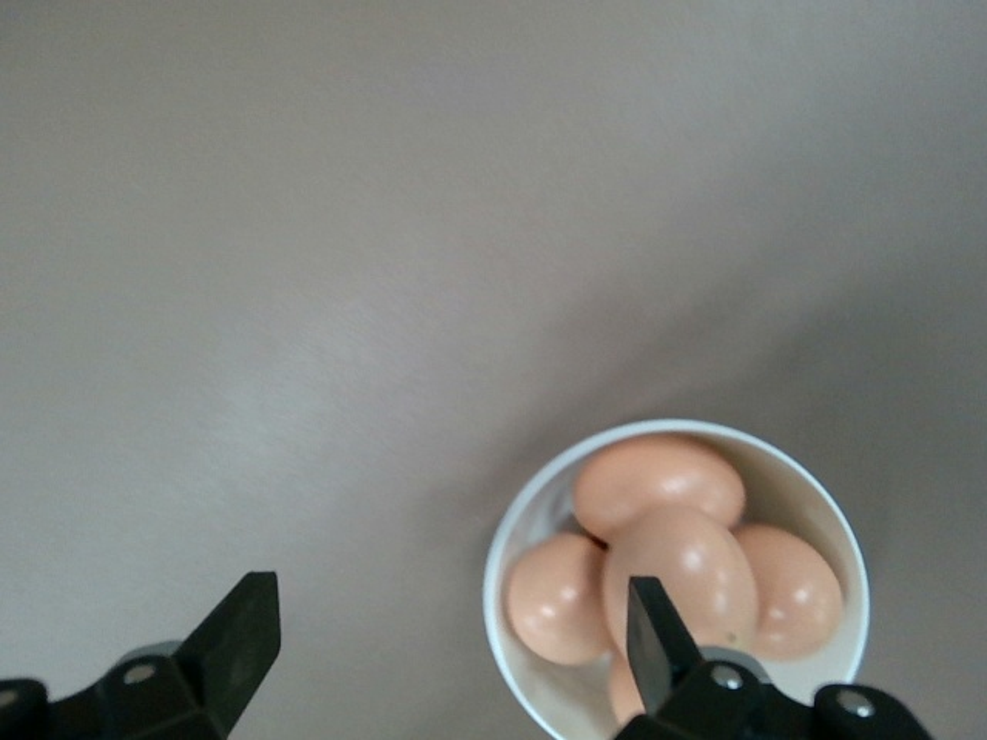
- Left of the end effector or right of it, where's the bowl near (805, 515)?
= right
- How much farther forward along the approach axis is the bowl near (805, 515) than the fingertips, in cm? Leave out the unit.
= 3.2
